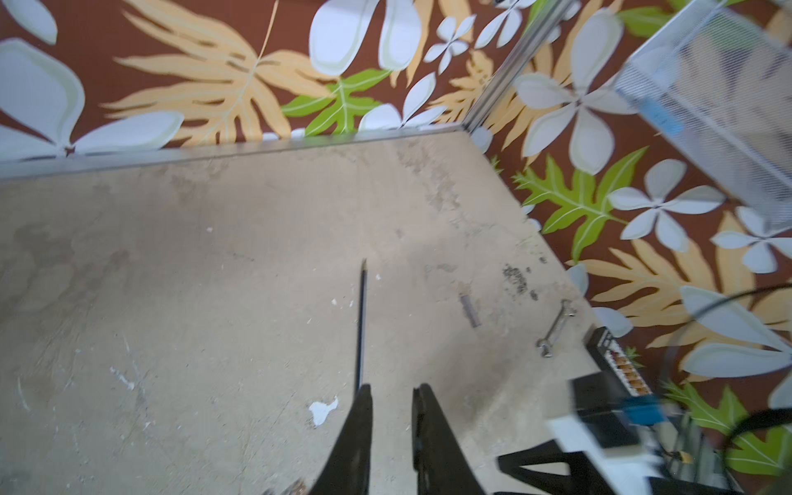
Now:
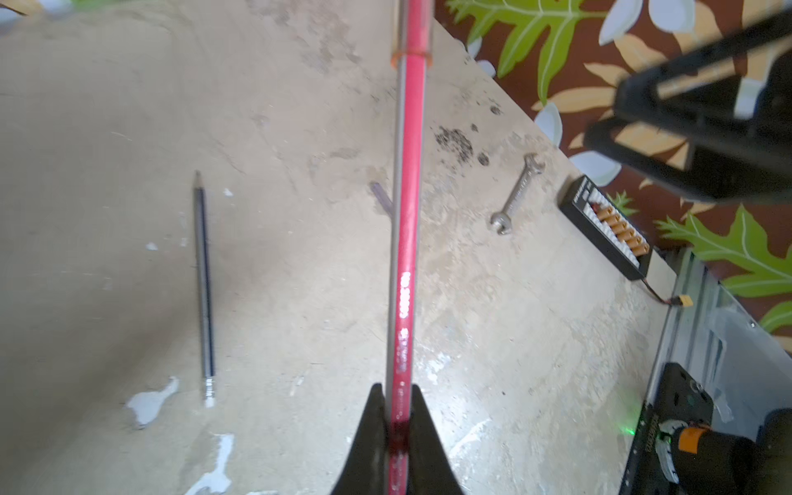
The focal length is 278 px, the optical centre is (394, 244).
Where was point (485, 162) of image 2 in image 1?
[535, 298]
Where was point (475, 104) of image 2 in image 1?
[530, 253]
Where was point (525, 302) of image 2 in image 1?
hidden
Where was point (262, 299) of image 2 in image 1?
[390, 358]
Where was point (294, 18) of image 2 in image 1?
[424, 171]
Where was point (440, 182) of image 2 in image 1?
[504, 305]
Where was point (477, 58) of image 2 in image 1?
[528, 216]
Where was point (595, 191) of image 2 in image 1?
[613, 341]
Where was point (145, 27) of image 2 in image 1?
[345, 161]
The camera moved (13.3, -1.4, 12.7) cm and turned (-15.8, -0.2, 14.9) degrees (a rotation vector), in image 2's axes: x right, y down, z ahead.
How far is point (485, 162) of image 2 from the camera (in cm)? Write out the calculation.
Same point in image 1: (535, 298)
Lens distortion: small
With the camera's turn undone = (535, 298) rotated by (15.8, 0.2, -14.9) degrees = (536, 183)
Disparity in x = 536 − 485 = 51 px
Pixels from centre = 536 − 394 = 142 px
Depth = (focal length × move right − pixels from centre × move ahead) ÷ disparity = (278 × 13.3 − 142 × 12.7) ÷ 51 = (3697.4 − 1803.4) ÷ 51 = 1894 ÷ 51 = 37.1 cm
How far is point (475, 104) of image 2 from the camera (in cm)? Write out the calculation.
Same point in image 1: (530, 253)
Lens distortion: small, but non-square pixels can throw off triangulation
Depth by eye ≈ 41.1 cm
